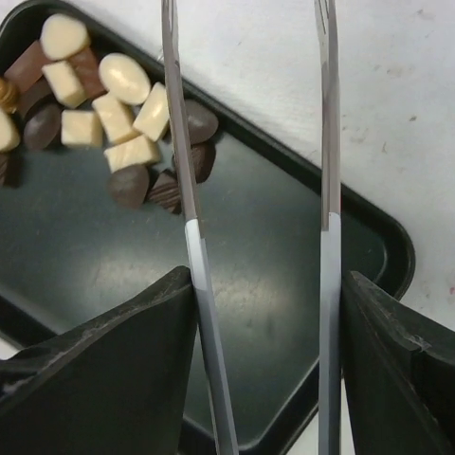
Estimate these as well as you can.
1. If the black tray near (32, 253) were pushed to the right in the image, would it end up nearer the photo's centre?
yes
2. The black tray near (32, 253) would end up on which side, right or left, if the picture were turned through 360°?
left
